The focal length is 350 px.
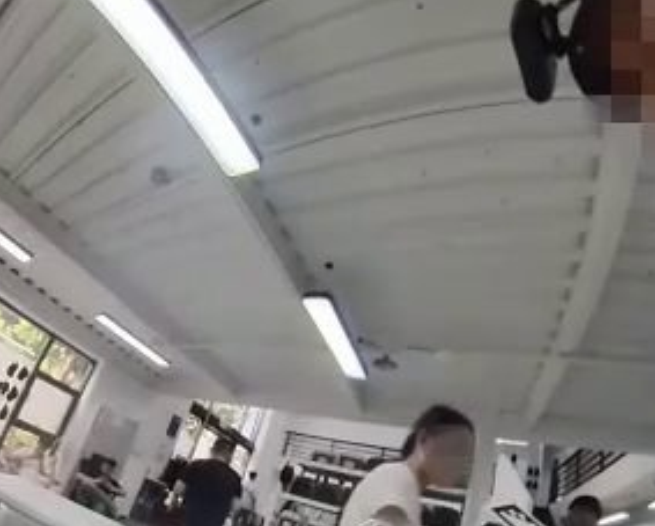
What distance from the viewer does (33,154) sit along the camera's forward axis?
2.130 meters

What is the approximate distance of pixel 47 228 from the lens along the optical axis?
2.593 metres

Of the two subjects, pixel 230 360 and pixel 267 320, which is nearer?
pixel 267 320

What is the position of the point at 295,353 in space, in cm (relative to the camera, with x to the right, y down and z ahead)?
(-33.3, 99.6, 390.3)

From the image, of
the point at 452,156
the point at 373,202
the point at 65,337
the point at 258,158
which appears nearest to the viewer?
the point at 258,158

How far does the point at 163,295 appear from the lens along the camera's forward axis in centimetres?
345.3

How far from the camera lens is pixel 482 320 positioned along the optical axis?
2.921m

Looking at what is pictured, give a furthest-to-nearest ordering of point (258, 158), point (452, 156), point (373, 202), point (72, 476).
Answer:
point (72, 476) > point (373, 202) > point (452, 156) > point (258, 158)

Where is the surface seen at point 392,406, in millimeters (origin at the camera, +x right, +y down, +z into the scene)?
(893, 1733, 4344)

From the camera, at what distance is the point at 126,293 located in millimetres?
3321

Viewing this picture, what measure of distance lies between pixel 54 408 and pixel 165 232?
3.605 m

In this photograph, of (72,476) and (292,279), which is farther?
(72,476)

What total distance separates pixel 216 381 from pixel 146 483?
2.021 m

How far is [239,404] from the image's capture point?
4516mm

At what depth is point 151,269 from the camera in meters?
3.136

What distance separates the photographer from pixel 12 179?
90.54 inches

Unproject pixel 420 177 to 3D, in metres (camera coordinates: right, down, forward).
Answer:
(0.515, -0.476, 2.113)

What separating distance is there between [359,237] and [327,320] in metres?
0.628

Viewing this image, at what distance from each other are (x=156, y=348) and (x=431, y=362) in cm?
330.2

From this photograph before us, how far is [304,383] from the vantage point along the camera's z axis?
4522 mm

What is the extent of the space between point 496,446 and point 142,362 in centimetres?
471.7

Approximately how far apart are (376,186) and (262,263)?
3.634ft
